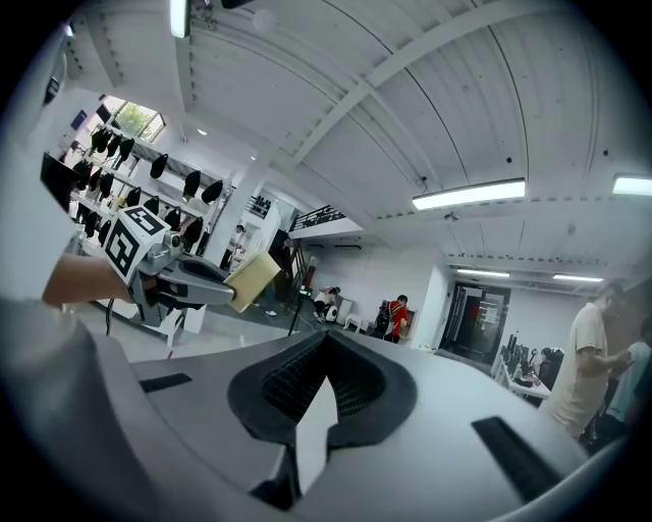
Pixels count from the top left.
Question: Am I right that the spot at pixel (x=449, y=256) is closer to the camera than the spot at pixel (x=332, y=179), or not? Format: JSON
Answer: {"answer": false}

Question: What distance separates the spot at pixel (x=368, y=180) from the camera? Answer in meters. A rough figure will do. Format: JSON
Answer: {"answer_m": 2.3}

Question: Is the gap between the camera and the spot at pixel (x=321, y=312) smaller than 2 metres? Format: JSON
Answer: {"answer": false}

Question: What depth does the camera see the spot at pixel (x=326, y=177) at? Answer in meters. A rough figure will do. Format: JSON
Answer: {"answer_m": 2.6}

